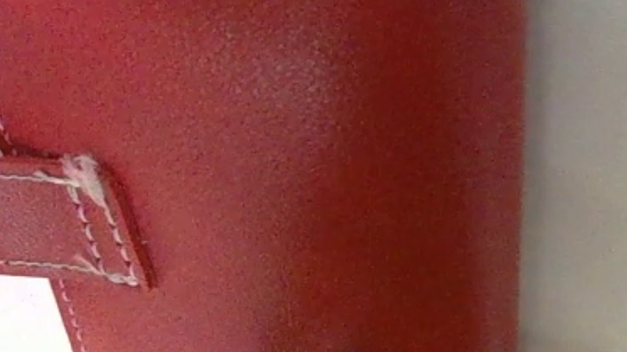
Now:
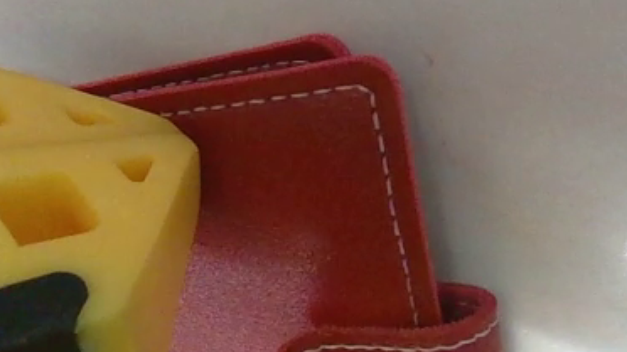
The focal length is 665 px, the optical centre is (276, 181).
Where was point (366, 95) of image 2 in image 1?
moved
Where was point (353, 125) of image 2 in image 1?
moved
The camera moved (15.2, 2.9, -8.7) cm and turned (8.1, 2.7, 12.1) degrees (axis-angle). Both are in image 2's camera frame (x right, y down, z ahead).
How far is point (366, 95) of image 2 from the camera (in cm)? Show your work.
Same point in image 1: it moved, so can't triangulate
Depth ~ 8.2 cm
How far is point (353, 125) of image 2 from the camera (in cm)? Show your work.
Same point in image 1: it moved, so can't triangulate
Depth ~ 8.4 cm
